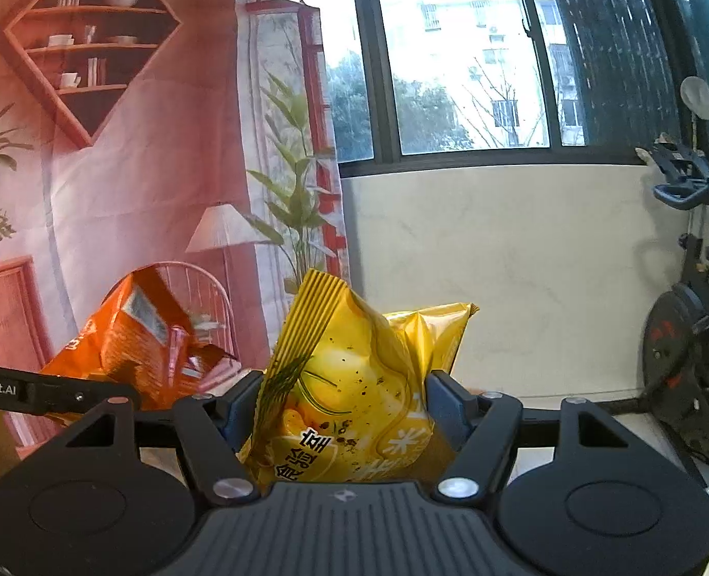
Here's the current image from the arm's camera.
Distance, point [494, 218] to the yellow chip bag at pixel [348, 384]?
4.6 ft
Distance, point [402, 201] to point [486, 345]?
2.2 ft
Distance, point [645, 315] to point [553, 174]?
2.3 ft
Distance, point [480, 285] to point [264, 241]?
2.8 ft
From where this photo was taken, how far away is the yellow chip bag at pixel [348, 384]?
0.4 ft
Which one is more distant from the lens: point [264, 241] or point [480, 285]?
Point [480, 285]
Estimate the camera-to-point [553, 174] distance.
4.2 ft
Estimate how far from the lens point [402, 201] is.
4.8 ft
